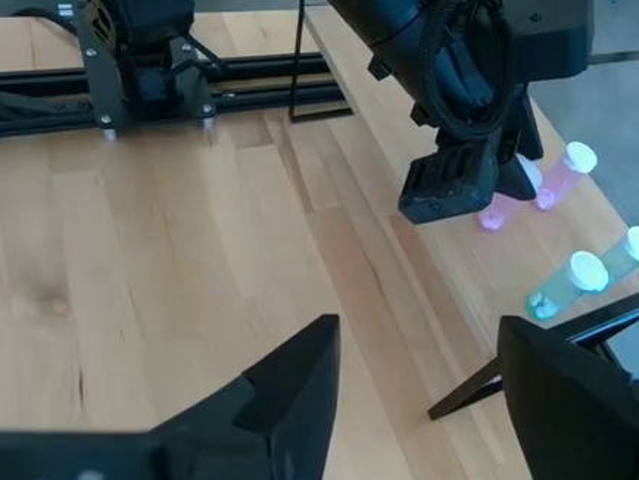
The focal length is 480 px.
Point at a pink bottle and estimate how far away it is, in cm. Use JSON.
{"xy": [564, 175], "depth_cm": 38.8}
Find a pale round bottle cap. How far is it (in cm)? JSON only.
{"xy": [586, 267], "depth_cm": 32.0}
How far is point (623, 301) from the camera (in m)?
0.348
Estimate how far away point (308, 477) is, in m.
0.084
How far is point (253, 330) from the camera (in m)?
0.454
